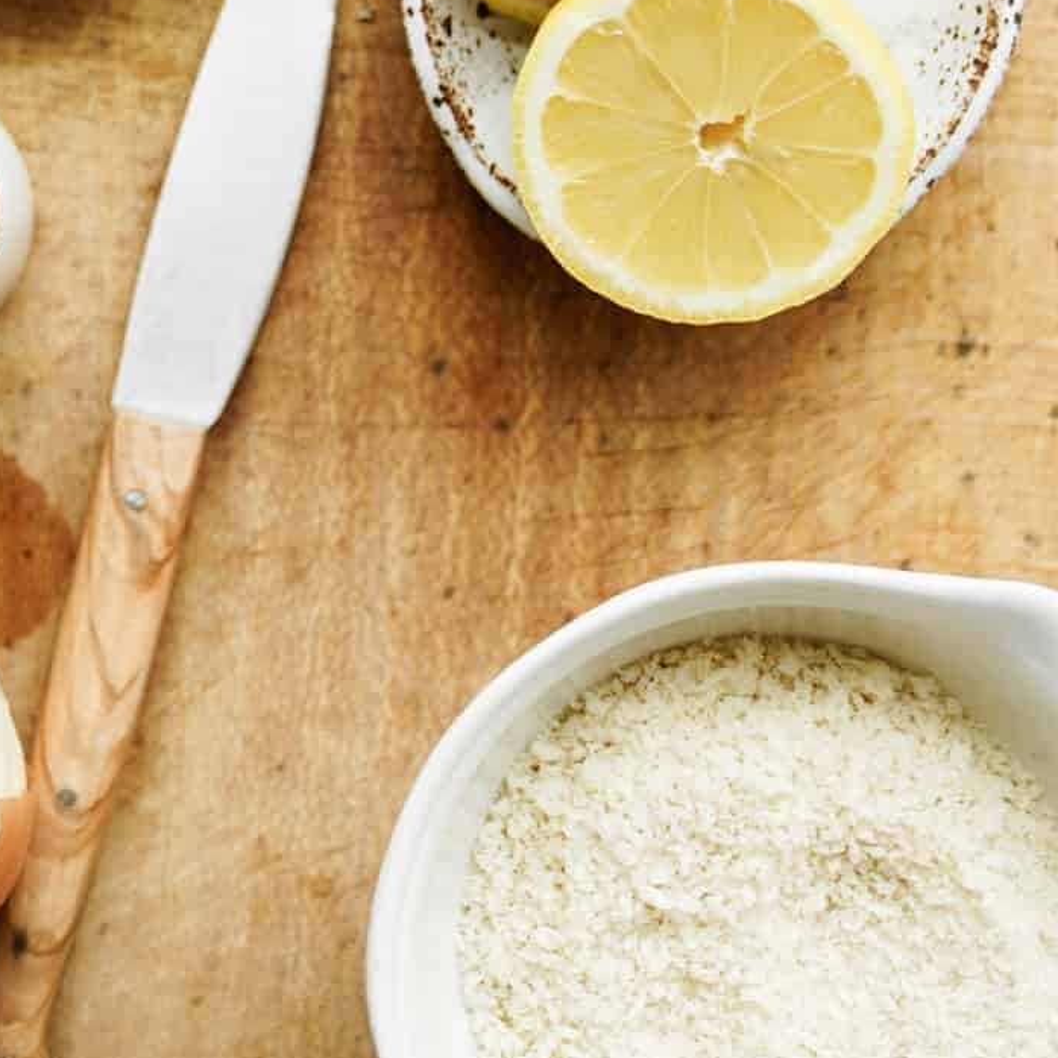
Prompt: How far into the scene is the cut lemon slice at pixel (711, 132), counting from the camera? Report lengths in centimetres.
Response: Around 50.0 cm.

